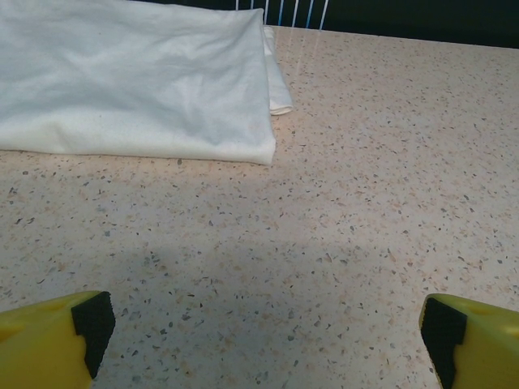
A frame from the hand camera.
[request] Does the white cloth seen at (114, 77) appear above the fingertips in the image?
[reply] yes
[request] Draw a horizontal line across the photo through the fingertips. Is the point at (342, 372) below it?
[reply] yes
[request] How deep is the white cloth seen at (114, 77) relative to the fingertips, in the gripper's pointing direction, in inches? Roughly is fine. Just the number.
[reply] 8
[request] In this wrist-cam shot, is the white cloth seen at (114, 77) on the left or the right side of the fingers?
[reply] left
